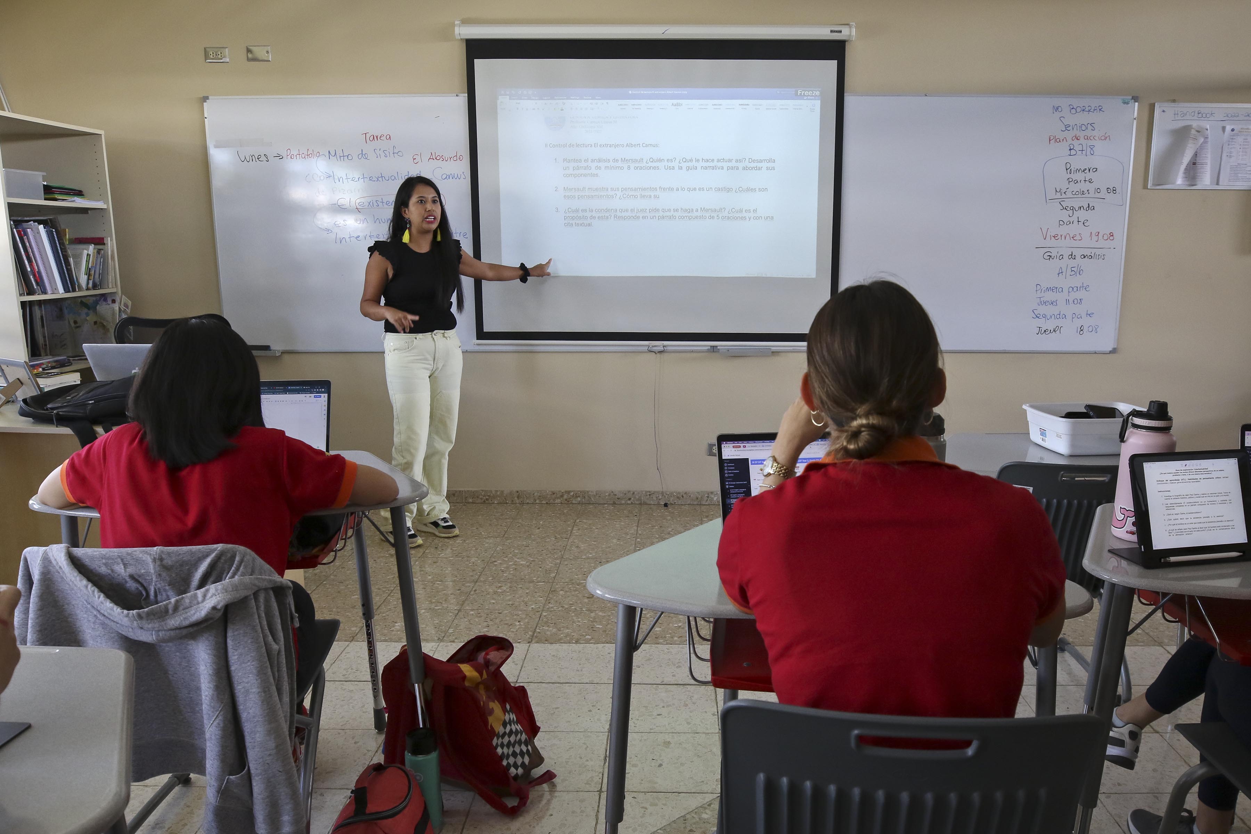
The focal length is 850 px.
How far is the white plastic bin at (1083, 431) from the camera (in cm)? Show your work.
Edges: (1025, 410), (1143, 409)
True span ~ 35.0 cm
Span in the image = sqrt((1143 - 1025)**2 + (410 - 409)**2) = 118 px
Distance = focal length * true span / span in the image = 850 * 35.0 / 118 = 252.1 cm
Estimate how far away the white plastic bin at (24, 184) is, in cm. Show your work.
Edges: (4, 184), (43, 184)
True span ~ 15.8 cm
Span in the image = 43 - 4 = 39 px
Distance = focal length * true span / span in the image = 850 * 15.8 / 39 = 344.4 cm
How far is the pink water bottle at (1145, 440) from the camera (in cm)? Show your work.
Edges: (1148, 405), (1136, 542)
True span ~ 26.6 cm
Span in the image = sqrt((1148 - 1136)**2 + (542 - 405)**2) = 138 px
Distance = focal length * true span / span in the image = 850 * 26.6 / 138 = 163.8 cm
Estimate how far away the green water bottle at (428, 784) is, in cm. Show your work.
Edges: (428, 727), (436, 833)
True span ~ 23.5 cm
Span in the image = sqrt((436 - 428)**2 + (833 - 727)**2) = 106 px
Distance = focal length * true span / span in the image = 850 * 23.5 / 106 = 188.4 cm
